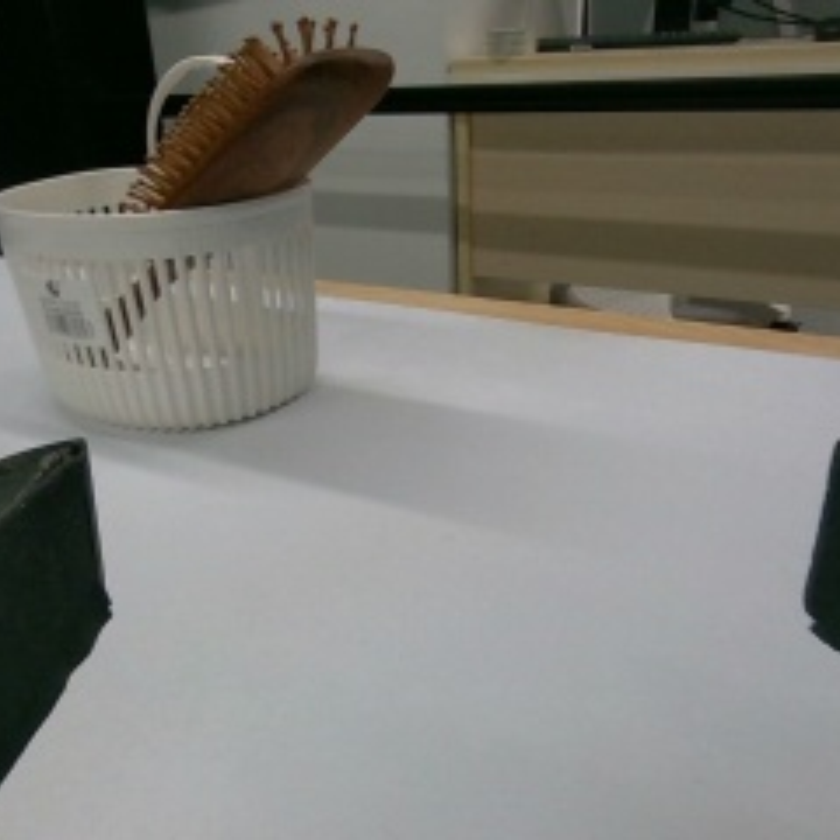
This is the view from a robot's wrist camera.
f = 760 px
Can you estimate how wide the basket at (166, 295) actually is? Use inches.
5.2 inches

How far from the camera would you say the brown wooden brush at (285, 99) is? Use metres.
0.265 metres

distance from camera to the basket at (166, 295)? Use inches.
12.5 inches

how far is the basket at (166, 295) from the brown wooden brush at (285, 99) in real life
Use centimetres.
9.7 centimetres

